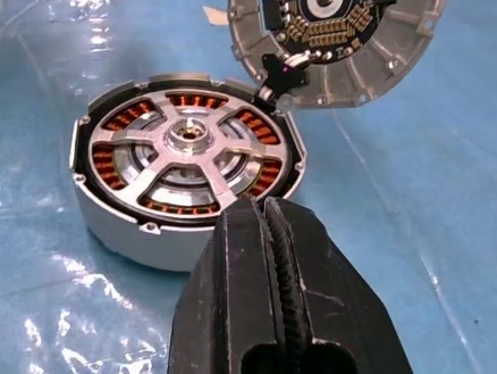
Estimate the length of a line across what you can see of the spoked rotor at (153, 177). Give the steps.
Actual span ≈ 9.1 cm
Endpoints: (88, 226), (259, 98)
Span in pixels = √((259 - 88)² + (226 - 98)²) = 214 px
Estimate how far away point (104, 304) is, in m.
0.169
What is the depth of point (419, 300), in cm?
17.5
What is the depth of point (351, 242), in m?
0.194
